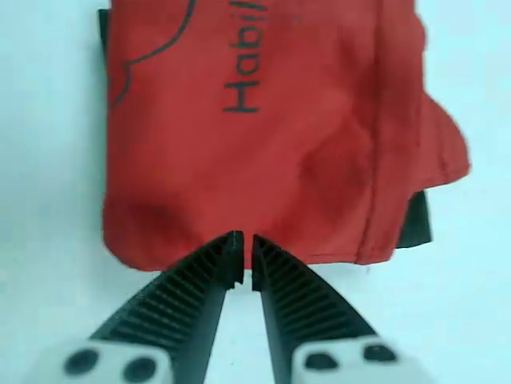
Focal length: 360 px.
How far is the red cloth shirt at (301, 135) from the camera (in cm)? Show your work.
True span ≈ 17.1 cm
Edges: (108, 135), (461, 135)
Span in pixels = 461 - 108 = 353 px
Distance from the camera = focal length · true span / span in pixels = 360 · 17.1 / 353 = 17.4 cm
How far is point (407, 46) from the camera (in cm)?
16.7
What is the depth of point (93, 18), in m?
0.23
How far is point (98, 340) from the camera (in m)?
0.08
